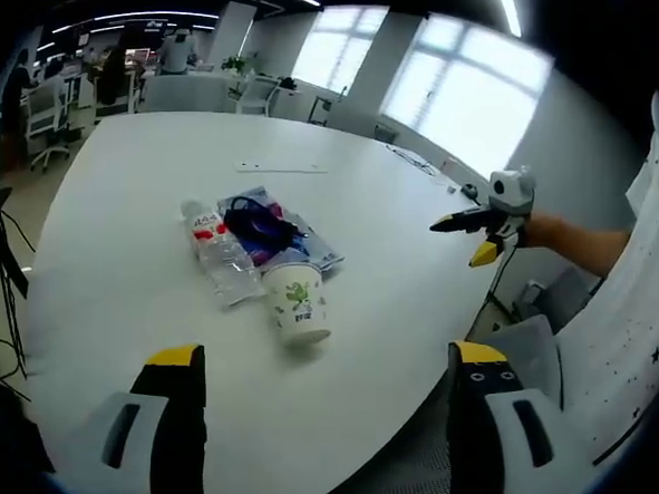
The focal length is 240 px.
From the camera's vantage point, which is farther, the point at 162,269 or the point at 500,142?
the point at 500,142

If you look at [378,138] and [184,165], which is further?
[378,138]

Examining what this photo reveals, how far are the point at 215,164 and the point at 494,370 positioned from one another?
59.5cm

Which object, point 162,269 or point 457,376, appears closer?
point 457,376

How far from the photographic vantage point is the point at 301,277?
256 millimetres

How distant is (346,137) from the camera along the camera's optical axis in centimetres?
124.6

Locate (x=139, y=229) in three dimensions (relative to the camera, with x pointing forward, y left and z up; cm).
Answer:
(27.3, 29.0, 2.6)

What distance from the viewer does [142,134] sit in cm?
48.3

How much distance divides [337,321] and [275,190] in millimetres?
326

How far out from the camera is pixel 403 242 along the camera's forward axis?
54.1cm

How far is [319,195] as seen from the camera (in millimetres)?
555

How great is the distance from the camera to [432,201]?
3.078 ft

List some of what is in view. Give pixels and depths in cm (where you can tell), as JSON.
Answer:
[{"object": "white table", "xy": [131, 313], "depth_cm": 18.7}, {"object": "clear bag", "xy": [303, 241]}, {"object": "paper cup", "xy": [298, 302], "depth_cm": 23.6}, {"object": "plastic water bottle", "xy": [217, 258]}, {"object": "black cable", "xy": [255, 224]}]

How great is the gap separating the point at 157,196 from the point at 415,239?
23.26 inches

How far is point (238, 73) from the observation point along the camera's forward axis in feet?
8.043

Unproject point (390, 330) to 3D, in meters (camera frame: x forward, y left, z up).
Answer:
(0.325, -0.091, -0.124)

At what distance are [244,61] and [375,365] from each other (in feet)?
12.941

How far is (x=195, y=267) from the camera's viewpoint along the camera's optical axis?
276mm
